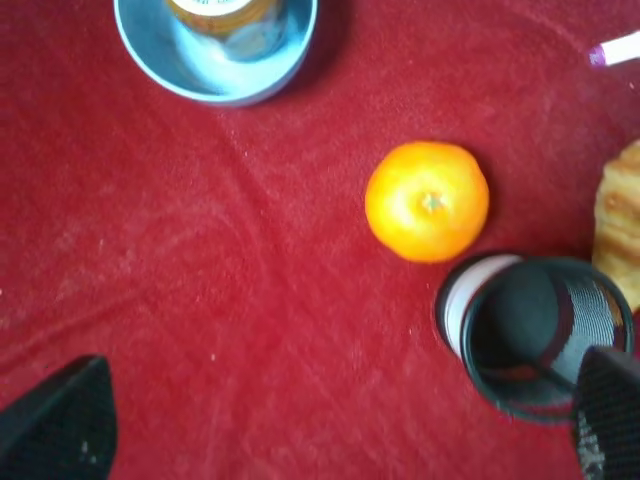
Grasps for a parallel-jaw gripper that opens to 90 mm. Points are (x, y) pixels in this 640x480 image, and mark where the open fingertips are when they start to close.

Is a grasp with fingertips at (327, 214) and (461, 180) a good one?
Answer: No

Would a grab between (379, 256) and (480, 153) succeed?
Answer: Yes

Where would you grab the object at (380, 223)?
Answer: [[360, 234], [490, 174]]

